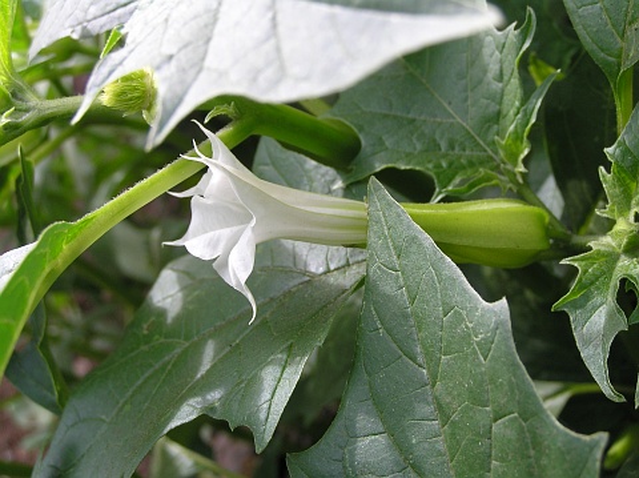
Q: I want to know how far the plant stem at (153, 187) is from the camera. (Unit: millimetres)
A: 257 millimetres
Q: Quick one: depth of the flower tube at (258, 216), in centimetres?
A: 25.5 centimetres
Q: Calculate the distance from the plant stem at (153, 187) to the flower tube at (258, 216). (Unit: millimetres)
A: 23 millimetres
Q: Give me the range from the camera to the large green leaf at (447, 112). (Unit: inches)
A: 11.7 inches
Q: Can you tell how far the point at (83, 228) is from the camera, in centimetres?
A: 25.5 centimetres
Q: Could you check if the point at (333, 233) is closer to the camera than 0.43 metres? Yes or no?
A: Yes
